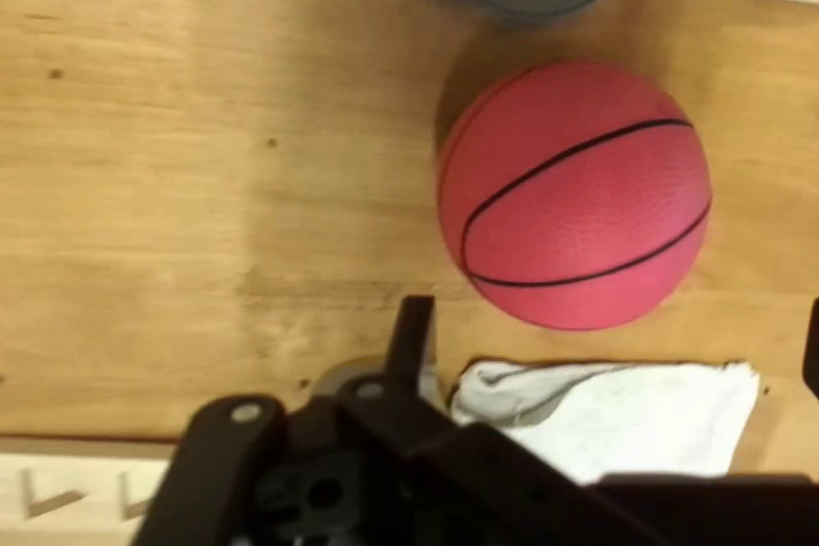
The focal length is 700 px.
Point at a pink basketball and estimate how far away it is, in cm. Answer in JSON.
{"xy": [571, 158], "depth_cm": 26.0}
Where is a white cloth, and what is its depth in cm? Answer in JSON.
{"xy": [605, 417], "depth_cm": 44.3}
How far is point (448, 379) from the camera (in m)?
0.415
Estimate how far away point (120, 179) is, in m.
0.330
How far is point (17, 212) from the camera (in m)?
0.329
